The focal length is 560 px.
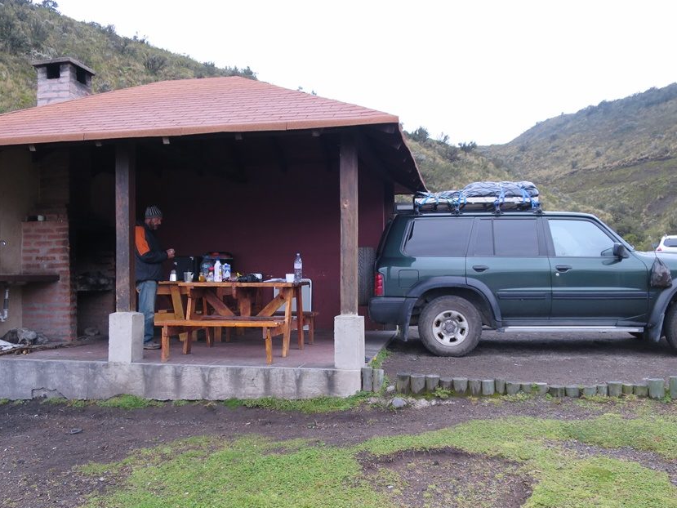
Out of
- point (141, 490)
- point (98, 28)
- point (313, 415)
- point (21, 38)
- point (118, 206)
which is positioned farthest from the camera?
point (98, 28)

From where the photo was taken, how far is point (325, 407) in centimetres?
529

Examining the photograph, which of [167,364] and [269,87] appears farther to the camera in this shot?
[269,87]

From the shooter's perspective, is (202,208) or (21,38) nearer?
(202,208)

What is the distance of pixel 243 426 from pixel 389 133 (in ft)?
10.4

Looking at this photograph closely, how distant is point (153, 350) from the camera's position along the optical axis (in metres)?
6.96

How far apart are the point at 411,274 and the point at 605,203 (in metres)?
38.8

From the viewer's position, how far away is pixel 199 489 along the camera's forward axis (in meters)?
3.61

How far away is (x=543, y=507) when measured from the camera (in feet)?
10.2

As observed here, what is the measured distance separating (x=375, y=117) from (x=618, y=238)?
146 inches

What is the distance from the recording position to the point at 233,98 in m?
7.13

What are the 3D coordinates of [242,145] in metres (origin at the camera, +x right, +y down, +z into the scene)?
(-1.39, -1.56, 8.26)

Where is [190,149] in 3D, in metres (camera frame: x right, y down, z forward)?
(-1.98, -1.40, 7.69)

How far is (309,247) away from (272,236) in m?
0.62

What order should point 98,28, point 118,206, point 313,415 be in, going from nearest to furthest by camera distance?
point 313,415
point 118,206
point 98,28

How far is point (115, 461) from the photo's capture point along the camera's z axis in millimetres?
4255

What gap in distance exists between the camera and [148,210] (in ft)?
24.1

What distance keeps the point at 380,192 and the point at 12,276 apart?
524 cm

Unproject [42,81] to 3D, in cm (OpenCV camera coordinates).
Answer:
(-482, -281, 945)

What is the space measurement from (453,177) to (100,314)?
22678mm

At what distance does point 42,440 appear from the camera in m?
4.89

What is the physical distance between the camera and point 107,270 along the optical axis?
27.5 ft

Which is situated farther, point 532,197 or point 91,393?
point 532,197
